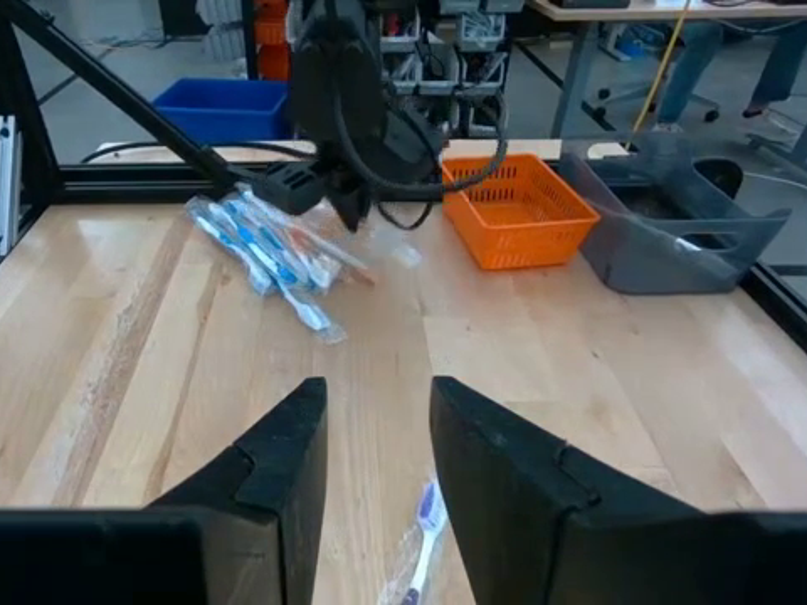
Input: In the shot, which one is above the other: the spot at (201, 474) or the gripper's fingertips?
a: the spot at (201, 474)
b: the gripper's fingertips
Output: b
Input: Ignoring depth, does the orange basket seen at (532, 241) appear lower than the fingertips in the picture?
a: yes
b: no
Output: b
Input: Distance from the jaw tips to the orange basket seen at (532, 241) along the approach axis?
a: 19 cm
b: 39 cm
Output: b
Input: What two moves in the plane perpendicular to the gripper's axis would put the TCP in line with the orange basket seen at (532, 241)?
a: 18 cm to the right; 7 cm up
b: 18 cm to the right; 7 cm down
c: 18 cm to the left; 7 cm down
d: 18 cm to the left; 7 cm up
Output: b
